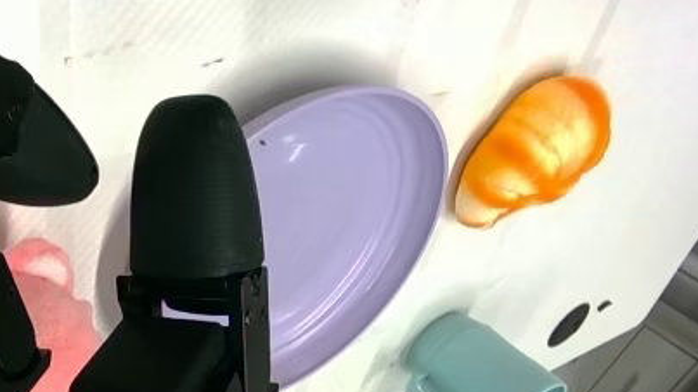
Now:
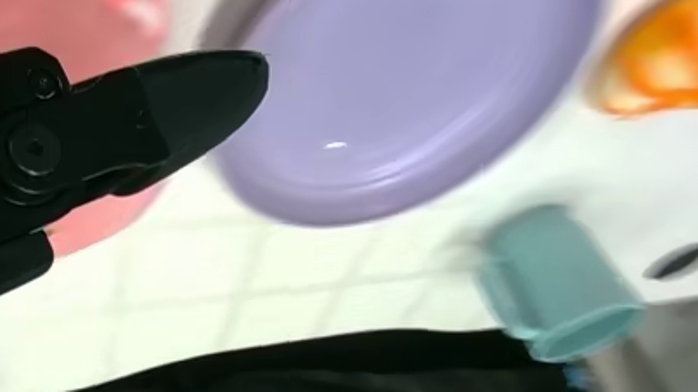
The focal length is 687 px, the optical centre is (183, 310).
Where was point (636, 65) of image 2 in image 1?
[482, 185]
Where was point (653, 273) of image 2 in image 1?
[555, 341]
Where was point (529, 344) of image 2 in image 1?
out of view
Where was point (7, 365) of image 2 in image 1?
out of view
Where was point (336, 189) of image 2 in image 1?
hidden
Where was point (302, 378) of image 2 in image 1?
out of view
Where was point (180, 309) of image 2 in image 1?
out of view
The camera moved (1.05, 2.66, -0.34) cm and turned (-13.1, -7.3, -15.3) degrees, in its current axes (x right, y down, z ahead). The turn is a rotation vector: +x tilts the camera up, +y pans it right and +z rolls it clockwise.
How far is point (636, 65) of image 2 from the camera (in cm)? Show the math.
Same point in image 1: (482, 185)
Lens distortion: too large to triangulate
Estimated depth ≈ 36.4 cm
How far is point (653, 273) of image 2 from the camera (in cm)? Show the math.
Same point in image 1: (555, 341)
Lens distortion: too large to triangulate
Estimated depth ≈ 65.5 cm
